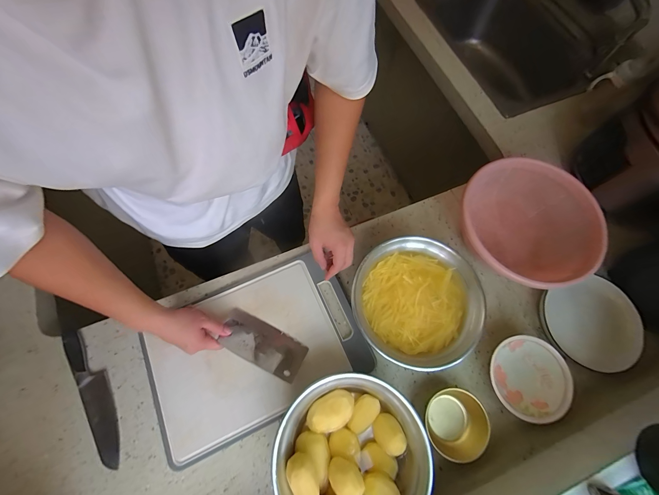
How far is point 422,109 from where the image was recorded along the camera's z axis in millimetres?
993

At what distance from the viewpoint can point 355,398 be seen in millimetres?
536

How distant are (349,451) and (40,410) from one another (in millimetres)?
592

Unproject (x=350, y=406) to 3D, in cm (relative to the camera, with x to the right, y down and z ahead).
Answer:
(3.9, 29.2, 51.4)

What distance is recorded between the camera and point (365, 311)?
57.1 cm

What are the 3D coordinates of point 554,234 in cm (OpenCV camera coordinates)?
(51.9, -3.0, 64.2)

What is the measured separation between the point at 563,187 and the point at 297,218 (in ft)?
2.23

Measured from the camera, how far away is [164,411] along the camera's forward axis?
1.756ft

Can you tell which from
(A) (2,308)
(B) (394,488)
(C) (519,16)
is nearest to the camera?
(B) (394,488)

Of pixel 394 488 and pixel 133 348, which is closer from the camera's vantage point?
pixel 394 488

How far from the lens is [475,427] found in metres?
0.51

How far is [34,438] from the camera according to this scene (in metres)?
0.52

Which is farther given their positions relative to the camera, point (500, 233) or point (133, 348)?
point (500, 233)

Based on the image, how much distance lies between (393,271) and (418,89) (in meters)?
0.74

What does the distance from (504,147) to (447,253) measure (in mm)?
416

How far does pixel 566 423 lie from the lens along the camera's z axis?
1.721 ft

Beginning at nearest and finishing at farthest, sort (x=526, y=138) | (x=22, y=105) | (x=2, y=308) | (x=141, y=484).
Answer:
(x=22, y=105) < (x=141, y=484) < (x=2, y=308) < (x=526, y=138)

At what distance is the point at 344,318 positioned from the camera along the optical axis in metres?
0.61

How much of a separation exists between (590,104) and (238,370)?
111.2 cm

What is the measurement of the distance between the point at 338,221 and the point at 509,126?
63.0 cm

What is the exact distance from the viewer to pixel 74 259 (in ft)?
1.29

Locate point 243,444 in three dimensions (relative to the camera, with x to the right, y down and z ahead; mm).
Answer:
(-163, 373, 528)

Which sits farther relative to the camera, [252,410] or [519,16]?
[519,16]
